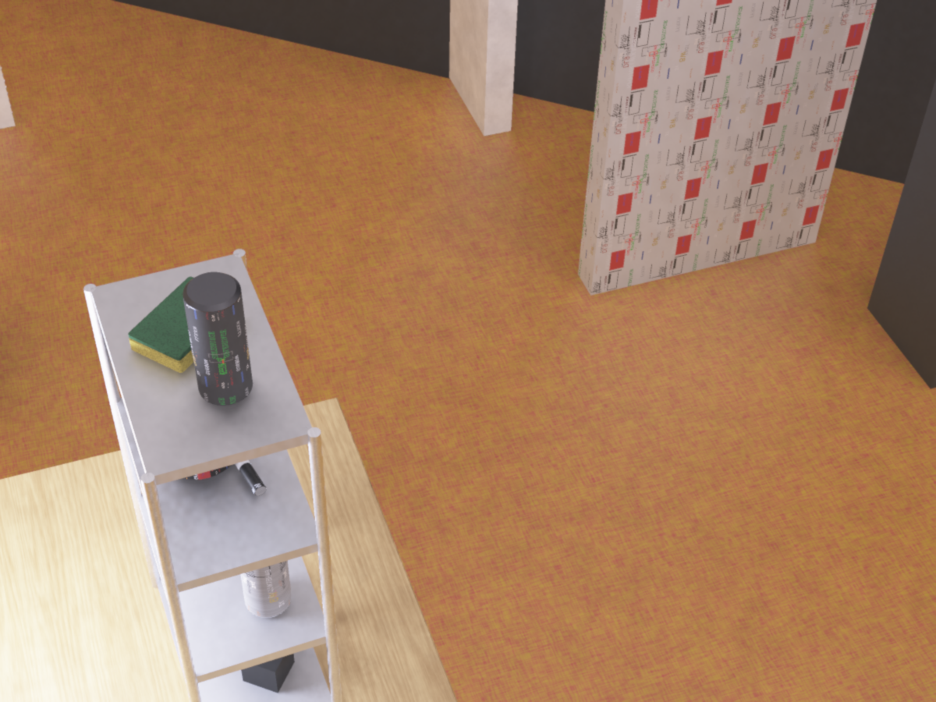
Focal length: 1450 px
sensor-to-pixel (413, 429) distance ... 2.9 m
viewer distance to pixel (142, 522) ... 1.8 m
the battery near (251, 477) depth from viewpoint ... 1.5 m
